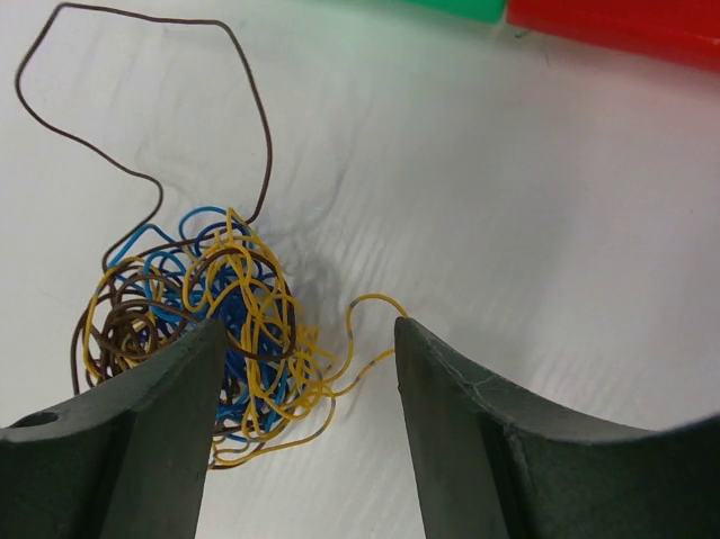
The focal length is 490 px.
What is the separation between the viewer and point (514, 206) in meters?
0.188

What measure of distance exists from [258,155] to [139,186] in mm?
66

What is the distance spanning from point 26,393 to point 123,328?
0.111m

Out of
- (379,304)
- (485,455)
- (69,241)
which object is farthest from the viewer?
(69,241)

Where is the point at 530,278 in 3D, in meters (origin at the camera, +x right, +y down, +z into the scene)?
(0.062, 0.003, 0.185)

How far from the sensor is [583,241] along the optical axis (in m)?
0.181

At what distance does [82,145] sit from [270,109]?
0.108 metres

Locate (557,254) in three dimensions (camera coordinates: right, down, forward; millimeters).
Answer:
(70, -5, 183)

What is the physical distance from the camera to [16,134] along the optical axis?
9.94 inches

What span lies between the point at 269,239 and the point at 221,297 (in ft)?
0.160

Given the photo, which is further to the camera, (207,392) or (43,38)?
(43,38)

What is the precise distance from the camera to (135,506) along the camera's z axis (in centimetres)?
7.3

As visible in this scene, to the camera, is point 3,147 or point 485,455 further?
point 3,147

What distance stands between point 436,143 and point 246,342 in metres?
0.107

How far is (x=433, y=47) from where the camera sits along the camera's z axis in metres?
0.199

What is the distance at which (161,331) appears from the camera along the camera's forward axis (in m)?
0.185

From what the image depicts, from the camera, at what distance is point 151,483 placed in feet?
0.263

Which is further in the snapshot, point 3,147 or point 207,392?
point 3,147

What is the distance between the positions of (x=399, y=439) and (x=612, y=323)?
0.087 meters

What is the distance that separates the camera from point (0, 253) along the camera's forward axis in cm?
25.0

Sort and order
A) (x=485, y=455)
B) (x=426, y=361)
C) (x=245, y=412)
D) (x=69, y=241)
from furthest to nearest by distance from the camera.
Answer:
(x=69, y=241)
(x=245, y=412)
(x=426, y=361)
(x=485, y=455)

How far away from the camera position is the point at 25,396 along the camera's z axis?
0.240 m

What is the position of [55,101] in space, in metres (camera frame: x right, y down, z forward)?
(-0.164, -0.091, 0.247)
